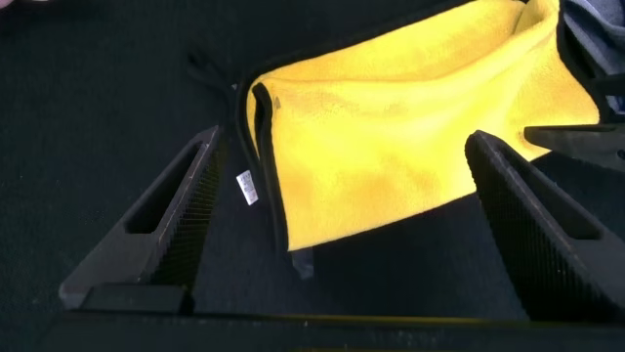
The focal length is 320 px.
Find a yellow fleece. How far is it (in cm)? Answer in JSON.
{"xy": [381, 106], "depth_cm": 22.7}
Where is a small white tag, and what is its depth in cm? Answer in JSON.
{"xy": [244, 179], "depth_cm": 24.3}
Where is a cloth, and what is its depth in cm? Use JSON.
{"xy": [589, 22], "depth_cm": 25.8}
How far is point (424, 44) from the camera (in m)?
0.252
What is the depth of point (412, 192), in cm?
23.7
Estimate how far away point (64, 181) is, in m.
0.224
